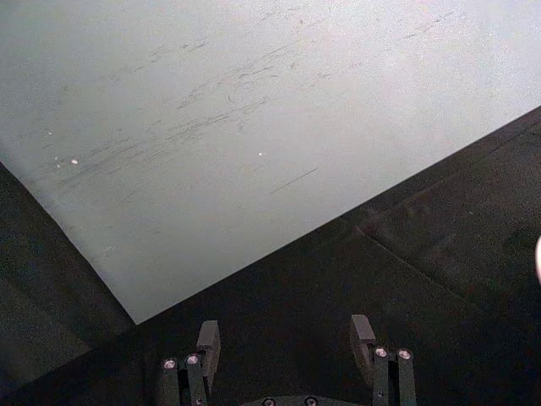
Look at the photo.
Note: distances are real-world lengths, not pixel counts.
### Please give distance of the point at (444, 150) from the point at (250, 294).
0.74m

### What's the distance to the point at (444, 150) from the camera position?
0.89m

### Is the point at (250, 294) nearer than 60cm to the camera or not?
Yep

